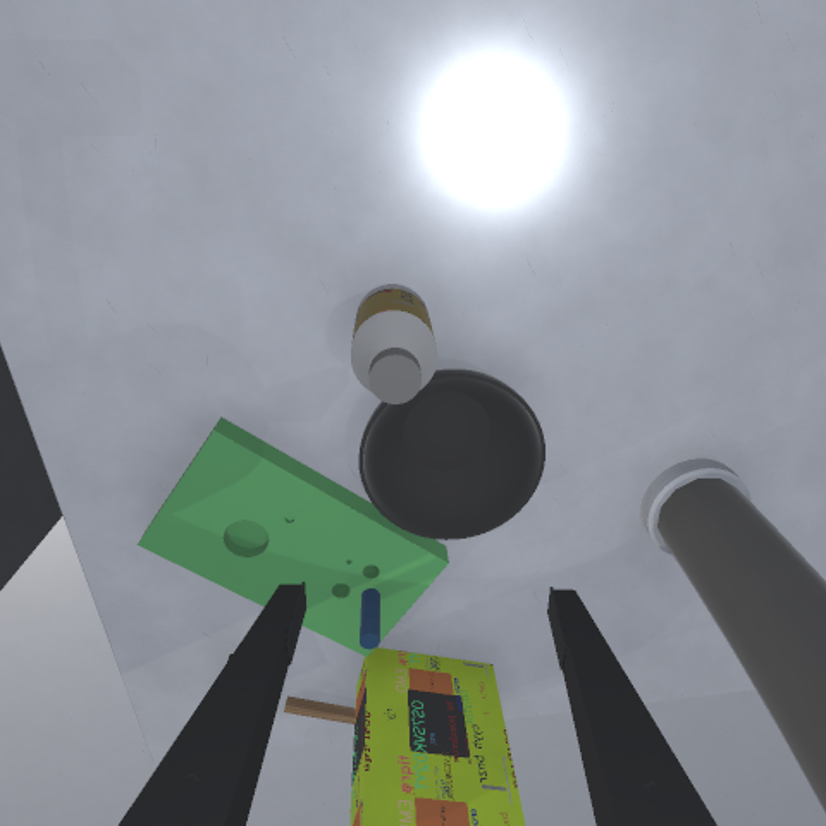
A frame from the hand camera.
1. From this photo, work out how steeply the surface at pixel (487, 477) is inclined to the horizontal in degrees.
46
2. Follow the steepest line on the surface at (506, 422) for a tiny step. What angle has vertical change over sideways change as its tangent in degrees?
45
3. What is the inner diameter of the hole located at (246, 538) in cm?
3.6
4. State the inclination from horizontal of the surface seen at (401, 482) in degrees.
49
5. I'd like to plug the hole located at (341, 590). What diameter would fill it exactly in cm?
1.6
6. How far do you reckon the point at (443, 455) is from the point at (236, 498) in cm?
16.5
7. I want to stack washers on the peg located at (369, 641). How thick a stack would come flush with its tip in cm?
5.4
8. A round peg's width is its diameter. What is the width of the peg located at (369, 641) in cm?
1.6
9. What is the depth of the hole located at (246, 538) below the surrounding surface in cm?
1.3
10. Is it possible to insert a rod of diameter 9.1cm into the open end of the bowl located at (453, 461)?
Yes
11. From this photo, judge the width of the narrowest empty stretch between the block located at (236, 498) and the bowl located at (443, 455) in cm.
2.6
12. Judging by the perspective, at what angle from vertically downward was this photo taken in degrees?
24
